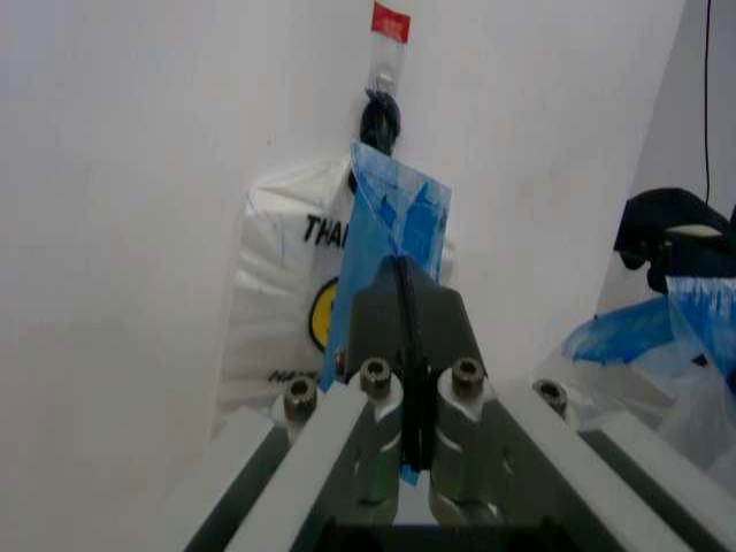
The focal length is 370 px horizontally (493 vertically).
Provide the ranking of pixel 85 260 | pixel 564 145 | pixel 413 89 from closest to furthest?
pixel 85 260 → pixel 413 89 → pixel 564 145

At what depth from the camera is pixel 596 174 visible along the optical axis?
635 millimetres

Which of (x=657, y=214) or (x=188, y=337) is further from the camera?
(x=657, y=214)

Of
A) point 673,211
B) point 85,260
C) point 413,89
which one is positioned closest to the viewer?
point 85,260

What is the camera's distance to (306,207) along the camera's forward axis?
1.430 feet

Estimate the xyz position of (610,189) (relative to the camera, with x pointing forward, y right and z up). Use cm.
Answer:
(65.6, 43.4, 11.9)

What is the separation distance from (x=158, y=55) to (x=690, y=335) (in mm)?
467

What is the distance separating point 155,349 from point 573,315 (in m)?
0.681

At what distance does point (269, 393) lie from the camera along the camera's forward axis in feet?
1.539

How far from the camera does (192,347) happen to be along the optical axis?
441 mm

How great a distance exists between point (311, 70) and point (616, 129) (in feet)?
1.748

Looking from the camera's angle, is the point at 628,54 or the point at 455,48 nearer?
the point at 455,48

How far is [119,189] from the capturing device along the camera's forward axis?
1.257ft

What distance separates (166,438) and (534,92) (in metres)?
0.618

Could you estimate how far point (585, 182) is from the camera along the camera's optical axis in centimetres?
63.0

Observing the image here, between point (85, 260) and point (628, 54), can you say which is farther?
point (628, 54)

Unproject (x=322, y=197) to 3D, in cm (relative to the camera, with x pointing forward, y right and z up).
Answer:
(44.4, -5.2, 7.2)

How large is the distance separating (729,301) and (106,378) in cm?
53.7

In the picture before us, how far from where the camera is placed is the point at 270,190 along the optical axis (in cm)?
43.3

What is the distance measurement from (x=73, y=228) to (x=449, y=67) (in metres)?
0.460

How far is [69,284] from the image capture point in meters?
0.383

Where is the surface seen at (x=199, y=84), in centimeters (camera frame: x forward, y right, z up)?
(39.1, -17.6, 15.4)

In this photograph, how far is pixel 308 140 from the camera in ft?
1.459
